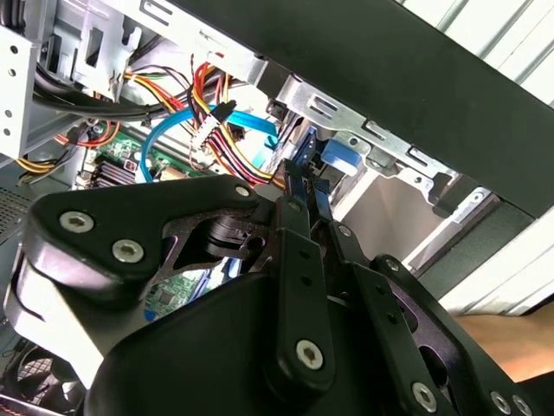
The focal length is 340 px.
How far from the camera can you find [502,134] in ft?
0.429

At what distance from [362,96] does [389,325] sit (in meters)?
0.084

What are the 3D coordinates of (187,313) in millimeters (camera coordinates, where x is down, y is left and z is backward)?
(22, 18, -69)

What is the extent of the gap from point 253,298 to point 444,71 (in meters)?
0.104

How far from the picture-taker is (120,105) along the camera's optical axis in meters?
0.253

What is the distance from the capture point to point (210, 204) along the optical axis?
96 millimetres

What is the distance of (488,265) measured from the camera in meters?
0.379

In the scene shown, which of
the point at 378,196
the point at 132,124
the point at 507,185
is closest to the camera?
the point at 507,185

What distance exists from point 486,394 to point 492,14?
0.949 ft

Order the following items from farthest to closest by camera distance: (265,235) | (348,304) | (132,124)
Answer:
(132,124), (265,235), (348,304)

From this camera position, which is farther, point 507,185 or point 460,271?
point 460,271

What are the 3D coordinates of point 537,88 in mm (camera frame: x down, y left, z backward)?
(-98, -219, -283)

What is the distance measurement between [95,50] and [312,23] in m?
0.192

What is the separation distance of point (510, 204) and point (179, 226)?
0.451 feet

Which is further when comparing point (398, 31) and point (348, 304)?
point (398, 31)

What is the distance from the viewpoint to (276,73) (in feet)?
0.430

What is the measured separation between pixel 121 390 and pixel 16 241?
33.1 centimetres

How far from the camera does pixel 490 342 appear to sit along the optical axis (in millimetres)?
390

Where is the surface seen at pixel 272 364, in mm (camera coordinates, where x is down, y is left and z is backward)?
(29, 1, -62)

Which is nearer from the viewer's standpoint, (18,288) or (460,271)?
(18,288)

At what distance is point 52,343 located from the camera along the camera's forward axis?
7.4cm

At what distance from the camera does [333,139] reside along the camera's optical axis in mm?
155

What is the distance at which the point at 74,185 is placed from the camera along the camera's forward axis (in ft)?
1.192
